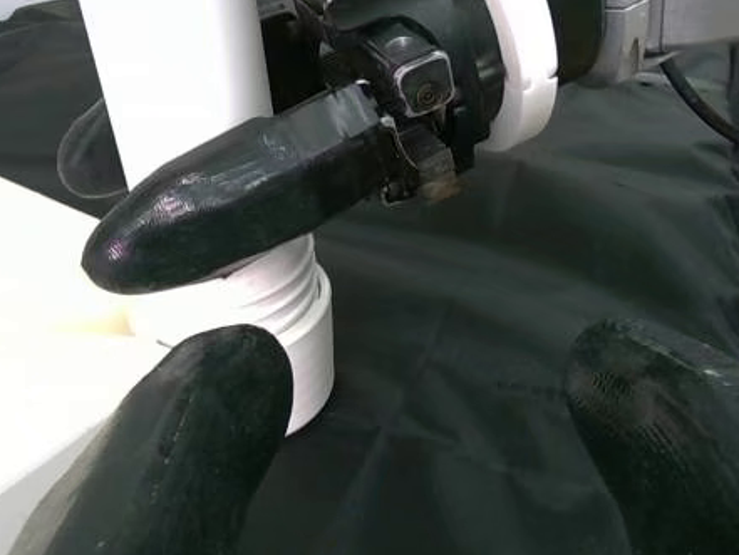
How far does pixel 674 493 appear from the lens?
0.222 ft

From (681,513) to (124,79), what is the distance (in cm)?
13.4

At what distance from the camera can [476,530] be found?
0.168 metres

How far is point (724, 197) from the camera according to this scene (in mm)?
299

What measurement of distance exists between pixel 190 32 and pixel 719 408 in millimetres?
122

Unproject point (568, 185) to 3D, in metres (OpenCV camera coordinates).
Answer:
(0.091, -0.042, 0.317)

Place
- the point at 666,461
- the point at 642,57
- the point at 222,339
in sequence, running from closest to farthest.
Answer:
1. the point at 666,461
2. the point at 222,339
3. the point at 642,57

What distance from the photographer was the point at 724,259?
0.261m

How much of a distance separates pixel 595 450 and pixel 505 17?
0.316 feet

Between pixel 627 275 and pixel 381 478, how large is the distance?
5.19 inches

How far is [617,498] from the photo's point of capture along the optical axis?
84mm

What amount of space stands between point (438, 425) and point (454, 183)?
0.257ft

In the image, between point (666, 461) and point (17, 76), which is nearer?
point (666, 461)

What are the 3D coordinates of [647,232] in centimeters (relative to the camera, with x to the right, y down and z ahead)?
(11.3, -1.8, 28.0)

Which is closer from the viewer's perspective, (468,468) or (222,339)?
(222,339)

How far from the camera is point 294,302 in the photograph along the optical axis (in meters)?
0.178

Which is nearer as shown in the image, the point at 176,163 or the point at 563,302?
the point at 176,163

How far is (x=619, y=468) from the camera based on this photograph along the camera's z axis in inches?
3.20

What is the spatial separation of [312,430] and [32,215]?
0.356 feet

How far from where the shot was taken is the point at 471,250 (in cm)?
27.7

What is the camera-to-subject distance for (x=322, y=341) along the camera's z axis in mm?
192

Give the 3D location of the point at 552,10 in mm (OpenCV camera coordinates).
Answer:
(40, -59, 154)

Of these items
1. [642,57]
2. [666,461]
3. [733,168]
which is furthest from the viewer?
[733,168]
